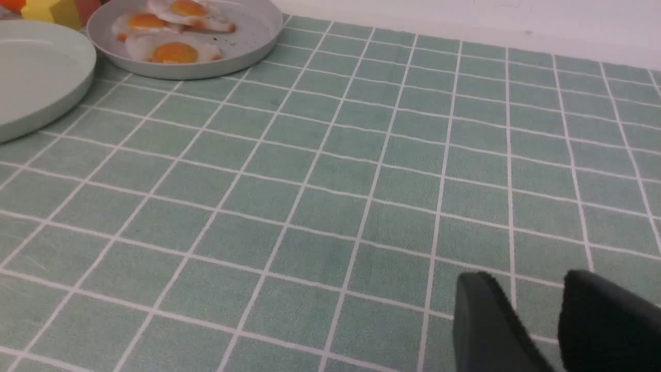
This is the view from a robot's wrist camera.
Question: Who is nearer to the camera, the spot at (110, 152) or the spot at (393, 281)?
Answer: the spot at (393, 281)

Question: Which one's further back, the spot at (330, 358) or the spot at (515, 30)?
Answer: the spot at (515, 30)

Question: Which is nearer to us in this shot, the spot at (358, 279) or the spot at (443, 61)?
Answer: the spot at (358, 279)

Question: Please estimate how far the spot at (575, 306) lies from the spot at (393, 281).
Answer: 17.9 centimeters

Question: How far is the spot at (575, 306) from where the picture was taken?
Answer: 10.4 centimeters

